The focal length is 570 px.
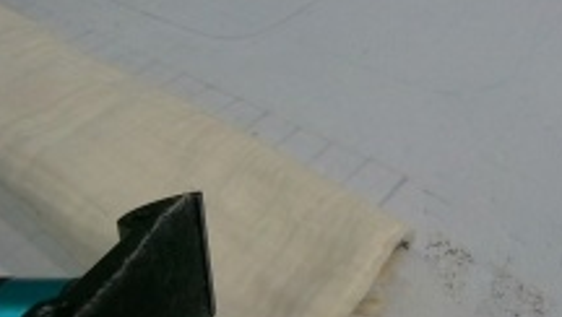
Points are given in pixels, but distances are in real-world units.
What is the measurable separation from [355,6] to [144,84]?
0.147 m

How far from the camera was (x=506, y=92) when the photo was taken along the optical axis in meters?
0.271

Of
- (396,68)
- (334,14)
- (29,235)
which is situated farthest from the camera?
(334,14)

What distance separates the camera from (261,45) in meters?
0.325

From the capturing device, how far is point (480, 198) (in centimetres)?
21.9

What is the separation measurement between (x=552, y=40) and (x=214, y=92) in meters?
0.189

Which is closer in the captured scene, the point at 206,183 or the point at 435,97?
the point at 206,183

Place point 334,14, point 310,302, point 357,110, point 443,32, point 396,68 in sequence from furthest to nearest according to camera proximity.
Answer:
point 334,14 → point 443,32 → point 396,68 → point 357,110 → point 310,302

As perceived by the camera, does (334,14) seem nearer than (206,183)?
No

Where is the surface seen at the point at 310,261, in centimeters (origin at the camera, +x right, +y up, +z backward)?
(1.1, -3.5, -19.1)

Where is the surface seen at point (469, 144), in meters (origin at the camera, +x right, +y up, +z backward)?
(0.084, 0.007, -0.244)

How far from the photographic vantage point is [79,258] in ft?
0.714

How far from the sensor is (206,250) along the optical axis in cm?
10.4

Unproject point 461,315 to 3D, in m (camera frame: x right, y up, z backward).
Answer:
(0.060, -0.053, -0.179)

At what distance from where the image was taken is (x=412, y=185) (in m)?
0.228

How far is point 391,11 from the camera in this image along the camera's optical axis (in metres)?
0.343

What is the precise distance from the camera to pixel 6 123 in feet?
0.850

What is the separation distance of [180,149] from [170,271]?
147mm

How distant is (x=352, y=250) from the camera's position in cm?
19.0

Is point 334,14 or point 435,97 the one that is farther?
point 334,14

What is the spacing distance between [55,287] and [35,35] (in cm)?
26.4
